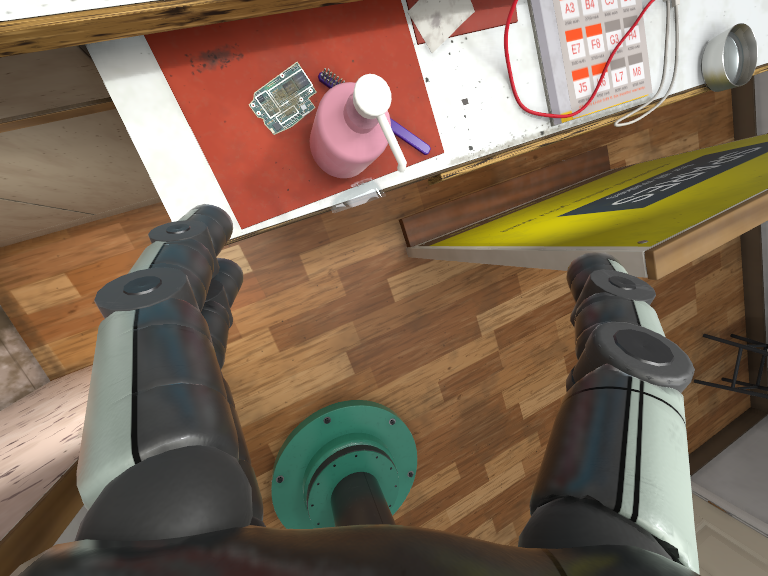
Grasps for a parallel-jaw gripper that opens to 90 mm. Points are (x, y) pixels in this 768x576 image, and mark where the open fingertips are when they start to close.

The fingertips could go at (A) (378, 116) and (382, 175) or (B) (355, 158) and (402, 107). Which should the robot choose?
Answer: B

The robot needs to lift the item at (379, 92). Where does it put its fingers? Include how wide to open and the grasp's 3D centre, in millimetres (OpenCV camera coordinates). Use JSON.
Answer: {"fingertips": [[343, 149], [397, 92]], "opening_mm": 69, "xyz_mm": [-11, -140, 263]}

